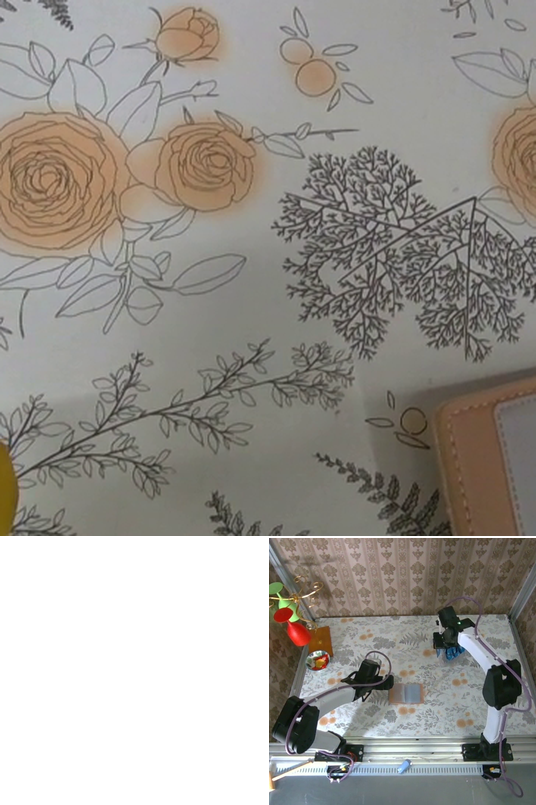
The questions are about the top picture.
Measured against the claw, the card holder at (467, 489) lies right.
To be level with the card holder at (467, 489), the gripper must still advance 1.6 inches.
